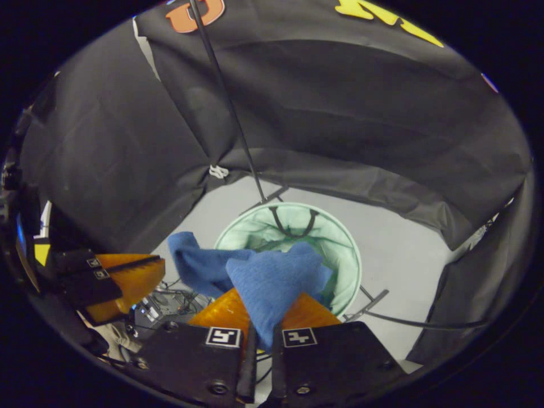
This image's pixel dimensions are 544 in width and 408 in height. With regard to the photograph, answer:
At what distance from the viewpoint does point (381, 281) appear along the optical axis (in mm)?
697

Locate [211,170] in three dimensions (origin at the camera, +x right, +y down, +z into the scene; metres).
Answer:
(-0.372, -0.239, 1.065)

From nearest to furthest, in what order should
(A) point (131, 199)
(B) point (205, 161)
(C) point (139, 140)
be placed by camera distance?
(C) point (139, 140)
(A) point (131, 199)
(B) point (205, 161)

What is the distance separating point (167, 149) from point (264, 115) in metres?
0.532

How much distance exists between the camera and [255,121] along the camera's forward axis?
69.7cm

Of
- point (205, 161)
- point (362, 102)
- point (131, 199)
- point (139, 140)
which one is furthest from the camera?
point (205, 161)

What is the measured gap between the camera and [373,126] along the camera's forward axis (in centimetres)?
53.7

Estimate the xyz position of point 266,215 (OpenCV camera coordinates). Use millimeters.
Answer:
(-17, 41, 591)

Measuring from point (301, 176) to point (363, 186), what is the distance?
0.332 m

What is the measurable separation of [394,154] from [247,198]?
81.9 cm

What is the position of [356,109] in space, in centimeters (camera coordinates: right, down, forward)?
(28.7, -36.6, 49.1)

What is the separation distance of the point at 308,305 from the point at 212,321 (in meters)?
0.058

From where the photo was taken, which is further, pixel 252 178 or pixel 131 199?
pixel 252 178

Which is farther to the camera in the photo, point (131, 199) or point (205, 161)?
point (205, 161)

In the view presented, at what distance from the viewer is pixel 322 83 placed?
17.13 inches

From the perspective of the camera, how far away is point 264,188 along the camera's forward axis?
108.2 centimetres

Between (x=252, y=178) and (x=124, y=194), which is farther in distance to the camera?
(x=252, y=178)

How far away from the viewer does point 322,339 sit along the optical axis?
57 millimetres

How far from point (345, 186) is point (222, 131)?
0.723m

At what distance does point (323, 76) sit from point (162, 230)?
1.222 meters

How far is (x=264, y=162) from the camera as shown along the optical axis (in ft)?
3.112

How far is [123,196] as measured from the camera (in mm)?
727

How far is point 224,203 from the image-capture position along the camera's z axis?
107.7 cm
